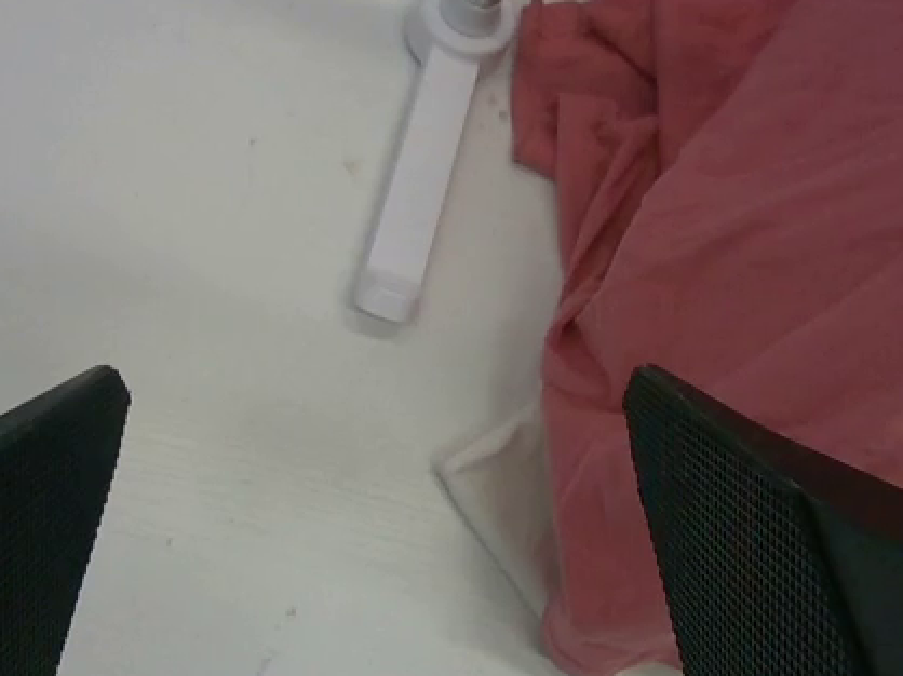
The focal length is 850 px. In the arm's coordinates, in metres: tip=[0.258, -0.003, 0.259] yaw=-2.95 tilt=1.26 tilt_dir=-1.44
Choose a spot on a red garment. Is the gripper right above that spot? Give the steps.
Red garment: at (809, 128)
Going straight down, the gripper lands at: (282, 566)
Error right in the picture ≈ 0.167 m
Error up in the picture ≈ 0.134 m
Picture right, in the arm's axes = (cos(yaw), sin(yaw)) = (cos(-2.95), sin(-2.95)) = (-0.982, -0.190)
Picture up, in the arm's axes = (-sin(yaw), cos(yaw)) = (0.190, -0.982)
Move = error right × picture right + error up × picture up = 0.167 × (-0.982, -0.190) + 0.134 × (0.190, -0.982) = (-0.139, -0.163) m
New position = tip + move = (0.258, -0.003) + (-0.139, -0.163) = (0.119, -0.166) m
Length of the move = √((-0.139)² + (-0.163)²) = 0.214 m
Lined up (within 0.02 m)? 0.214 ≥ 0.02, so no
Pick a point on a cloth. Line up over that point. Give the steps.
Cloth: at (495, 480)
Going straight down, the gripper lands at: (282, 566)
Error right in the picture ≈ 0.099 m
Error up in the picture ≈ 0.041 m
Picture right, in the arm's axes = (cos(yaw), sin(yaw)) = (cos(-2.95), sin(-2.95)) = (-0.982, -0.190)
Picture up, in the arm's axes = (-sin(yaw), cos(yaw)) = (0.190, -0.982)
Move = error right × picture right + error up × picture up = 0.099 × (-0.982, -0.190) + 0.041 × (0.190, -0.982) = (-0.089, -0.059) m
New position = tip + move = (0.258, -0.003) + (-0.089, -0.059) = (0.169, -0.062) m
Length of the move = √((-0.089)² + (-0.059)²) = 0.107 m
Lined up before the move (within 0.02 m)? 0.107 ≥ 0.02, so no
